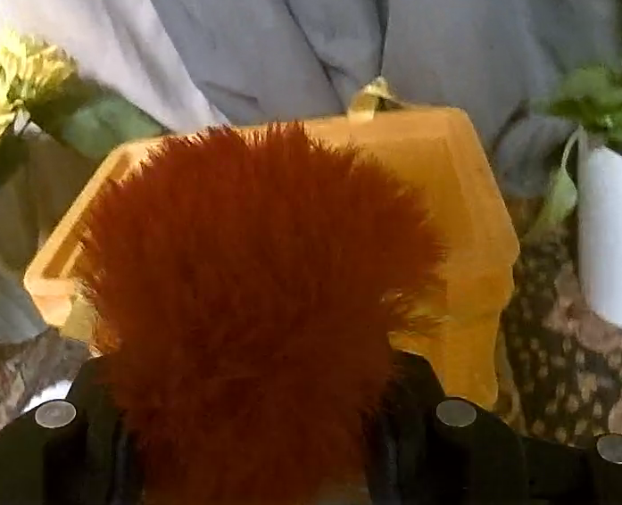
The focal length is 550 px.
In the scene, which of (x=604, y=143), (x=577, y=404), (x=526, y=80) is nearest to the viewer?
(x=604, y=143)

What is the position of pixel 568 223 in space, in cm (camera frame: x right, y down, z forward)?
(25.1, -2.0, 49.4)

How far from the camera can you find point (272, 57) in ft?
1.43

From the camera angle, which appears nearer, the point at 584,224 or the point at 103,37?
the point at 584,224

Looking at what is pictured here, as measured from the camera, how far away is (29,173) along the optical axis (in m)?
0.42

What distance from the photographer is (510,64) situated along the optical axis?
1.367 feet

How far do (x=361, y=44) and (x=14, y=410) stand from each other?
0.43 m

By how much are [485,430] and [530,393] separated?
32.5 centimetres

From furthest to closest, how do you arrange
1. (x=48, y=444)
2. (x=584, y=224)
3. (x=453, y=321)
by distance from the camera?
(x=584, y=224), (x=453, y=321), (x=48, y=444)

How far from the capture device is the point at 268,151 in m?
0.10

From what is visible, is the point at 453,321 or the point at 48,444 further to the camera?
the point at 453,321

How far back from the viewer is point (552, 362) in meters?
0.38

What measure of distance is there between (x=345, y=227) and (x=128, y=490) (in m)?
0.05

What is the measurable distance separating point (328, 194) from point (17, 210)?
404mm

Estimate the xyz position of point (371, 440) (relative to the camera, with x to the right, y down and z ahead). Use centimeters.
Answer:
(1.0, 3.1, 8.8)

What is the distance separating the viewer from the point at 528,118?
48.8 cm

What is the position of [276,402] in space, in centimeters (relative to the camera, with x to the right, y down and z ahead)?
(-0.5, 2.3, 8.3)

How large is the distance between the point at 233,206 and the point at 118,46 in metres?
0.44

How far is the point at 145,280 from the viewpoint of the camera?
0.09 meters

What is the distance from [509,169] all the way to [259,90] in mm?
251

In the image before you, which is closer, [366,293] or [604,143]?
[366,293]

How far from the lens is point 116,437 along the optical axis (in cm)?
8.0

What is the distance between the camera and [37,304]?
319mm
